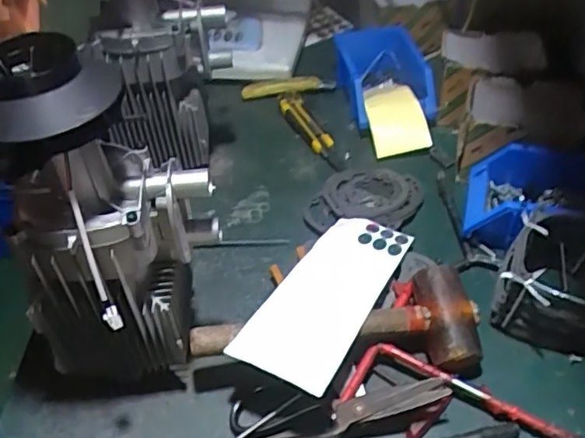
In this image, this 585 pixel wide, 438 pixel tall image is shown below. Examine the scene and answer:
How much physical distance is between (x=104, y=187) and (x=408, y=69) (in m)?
0.580

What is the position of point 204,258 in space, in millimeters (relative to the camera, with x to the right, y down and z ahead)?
(-108, 48, 710)

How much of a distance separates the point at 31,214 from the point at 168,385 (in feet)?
0.747

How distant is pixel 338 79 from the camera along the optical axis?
0.914m

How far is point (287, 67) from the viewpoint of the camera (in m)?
0.936

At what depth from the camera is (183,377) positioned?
0.590 metres

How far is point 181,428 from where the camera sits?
1.801 ft

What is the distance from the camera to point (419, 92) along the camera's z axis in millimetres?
829

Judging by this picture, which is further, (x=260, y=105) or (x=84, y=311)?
(x=260, y=105)

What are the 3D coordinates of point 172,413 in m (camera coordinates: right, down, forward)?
(-0.116, 0.188, 0.561)

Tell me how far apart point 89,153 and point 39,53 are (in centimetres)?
8.5

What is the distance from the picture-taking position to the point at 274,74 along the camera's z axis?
0.939 meters

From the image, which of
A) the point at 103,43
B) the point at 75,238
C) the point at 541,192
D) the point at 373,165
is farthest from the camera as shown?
the point at 373,165

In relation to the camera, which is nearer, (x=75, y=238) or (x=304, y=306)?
(x=75, y=238)

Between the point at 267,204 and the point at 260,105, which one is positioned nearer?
the point at 267,204

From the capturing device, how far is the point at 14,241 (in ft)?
1.465

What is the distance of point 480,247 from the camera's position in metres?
0.690

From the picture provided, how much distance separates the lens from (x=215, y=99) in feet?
2.961

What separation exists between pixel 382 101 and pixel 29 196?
534mm

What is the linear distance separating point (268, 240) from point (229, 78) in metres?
0.328

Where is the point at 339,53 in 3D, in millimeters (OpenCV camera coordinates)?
(71, -251, 885)

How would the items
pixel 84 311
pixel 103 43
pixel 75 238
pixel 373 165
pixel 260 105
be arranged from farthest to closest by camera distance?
pixel 260 105 → pixel 373 165 → pixel 103 43 → pixel 84 311 → pixel 75 238

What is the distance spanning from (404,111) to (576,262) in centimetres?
31.1
